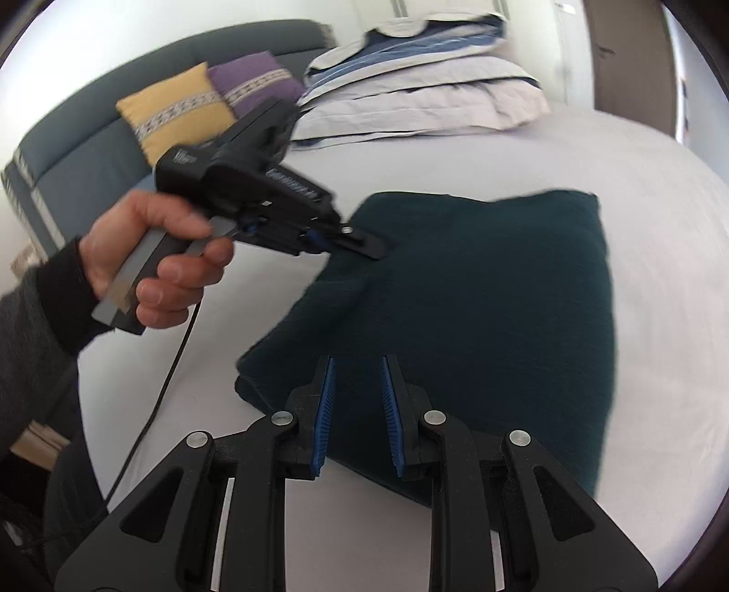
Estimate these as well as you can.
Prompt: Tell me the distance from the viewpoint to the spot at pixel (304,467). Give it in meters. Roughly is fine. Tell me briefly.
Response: The distance between the lens and the spot at pixel (304,467) is 0.07 m.

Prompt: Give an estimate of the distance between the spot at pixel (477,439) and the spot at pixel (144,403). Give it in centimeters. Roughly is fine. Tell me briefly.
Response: distance from the spot at pixel (477,439) to the spot at pixel (144,403) is roughly 32 cm

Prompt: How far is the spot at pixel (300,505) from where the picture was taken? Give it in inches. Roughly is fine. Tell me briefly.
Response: The camera is separated from the spot at pixel (300,505) by 5 in.

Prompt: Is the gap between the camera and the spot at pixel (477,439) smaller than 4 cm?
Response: No.

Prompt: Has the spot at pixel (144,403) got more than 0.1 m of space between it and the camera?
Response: Yes.

